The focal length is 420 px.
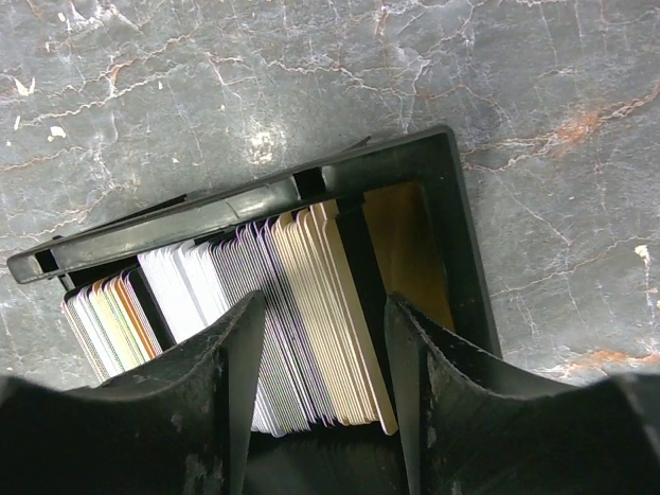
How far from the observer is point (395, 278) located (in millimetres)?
140

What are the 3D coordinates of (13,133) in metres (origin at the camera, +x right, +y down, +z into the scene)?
(-0.161, -0.058, 0.208)

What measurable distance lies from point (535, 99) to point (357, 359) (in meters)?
0.116

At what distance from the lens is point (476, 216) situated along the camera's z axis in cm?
17.3

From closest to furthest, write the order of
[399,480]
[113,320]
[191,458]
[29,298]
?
[191,458]
[399,480]
[113,320]
[29,298]

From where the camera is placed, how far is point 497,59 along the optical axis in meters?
0.153

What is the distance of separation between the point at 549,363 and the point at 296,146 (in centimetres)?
14.9

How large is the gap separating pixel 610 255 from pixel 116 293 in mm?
194

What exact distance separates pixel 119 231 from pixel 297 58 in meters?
0.096

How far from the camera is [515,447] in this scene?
53mm

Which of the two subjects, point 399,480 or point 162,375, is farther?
point 399,480

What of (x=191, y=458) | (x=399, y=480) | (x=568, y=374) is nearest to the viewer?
(x=191, y=458)

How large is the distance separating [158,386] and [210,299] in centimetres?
8.2

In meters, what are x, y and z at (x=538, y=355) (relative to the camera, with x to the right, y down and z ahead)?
(0.094, 0.049, 0.186)

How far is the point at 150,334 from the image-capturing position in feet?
0.520

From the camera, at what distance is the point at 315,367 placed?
149 mm

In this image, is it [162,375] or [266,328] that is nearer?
[162,375]

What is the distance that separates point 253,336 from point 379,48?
118 mm

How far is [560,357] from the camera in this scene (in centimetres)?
18.4

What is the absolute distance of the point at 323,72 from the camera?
168mm

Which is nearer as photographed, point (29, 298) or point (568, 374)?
point (568, 374)

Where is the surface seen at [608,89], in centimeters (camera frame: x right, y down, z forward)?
(10.0, -5.7, 14.9)

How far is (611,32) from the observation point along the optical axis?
14.4cm
